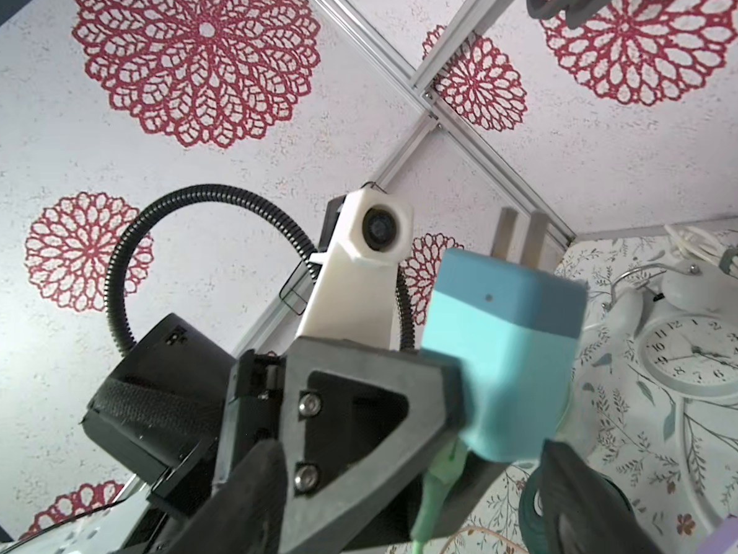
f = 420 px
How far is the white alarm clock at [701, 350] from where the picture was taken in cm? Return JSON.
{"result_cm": 38.5}
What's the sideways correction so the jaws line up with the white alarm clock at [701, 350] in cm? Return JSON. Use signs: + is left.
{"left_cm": -26.6}
